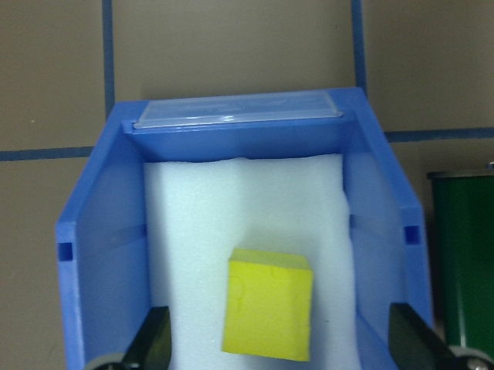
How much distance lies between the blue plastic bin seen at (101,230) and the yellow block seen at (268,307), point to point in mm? 122 mm
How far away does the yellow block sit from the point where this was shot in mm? 239 mm
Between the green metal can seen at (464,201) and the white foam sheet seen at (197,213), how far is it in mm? 205 mm
